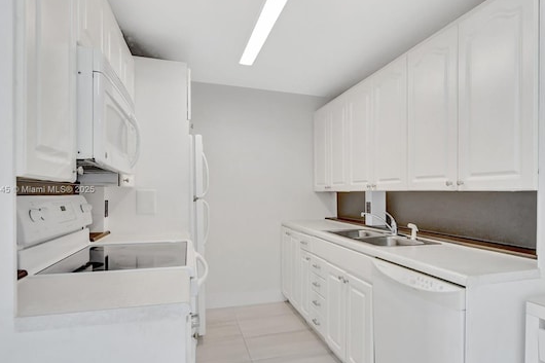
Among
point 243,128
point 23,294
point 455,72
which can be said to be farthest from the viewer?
point 243,128

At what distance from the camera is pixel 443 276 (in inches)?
54.4

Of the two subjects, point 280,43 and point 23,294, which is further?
point 280,43

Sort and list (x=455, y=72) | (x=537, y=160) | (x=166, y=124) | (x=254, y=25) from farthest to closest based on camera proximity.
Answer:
(x=166, y=124), (x=254, y=25), (x=455, y=72), (x=537, y=160)

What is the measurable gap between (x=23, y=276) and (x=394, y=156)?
7.24 feet

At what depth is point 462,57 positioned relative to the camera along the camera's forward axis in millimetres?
1746

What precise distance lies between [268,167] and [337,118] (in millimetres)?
996

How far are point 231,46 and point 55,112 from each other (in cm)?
183

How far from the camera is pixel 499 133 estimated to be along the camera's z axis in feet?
4.98

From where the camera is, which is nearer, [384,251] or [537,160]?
[537,160]

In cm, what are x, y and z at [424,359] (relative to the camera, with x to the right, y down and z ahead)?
(71, 83, 144)

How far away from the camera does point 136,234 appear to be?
2498 mm

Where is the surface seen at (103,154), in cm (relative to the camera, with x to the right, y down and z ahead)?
(-68, -11, 134)

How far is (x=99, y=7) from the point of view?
5.64 feet

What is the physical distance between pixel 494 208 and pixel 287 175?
7.50ft

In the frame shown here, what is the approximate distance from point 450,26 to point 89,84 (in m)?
1.89

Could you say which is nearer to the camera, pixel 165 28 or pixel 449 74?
pixel 449 74

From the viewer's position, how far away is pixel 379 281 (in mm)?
1775

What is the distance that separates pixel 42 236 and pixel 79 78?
0.68 metres

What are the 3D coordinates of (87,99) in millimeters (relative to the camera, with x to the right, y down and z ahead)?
(-712, -317, 1304)

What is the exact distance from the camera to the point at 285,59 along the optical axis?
2.87m

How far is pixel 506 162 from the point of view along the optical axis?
4.85 ft

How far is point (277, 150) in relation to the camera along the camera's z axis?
3837mm
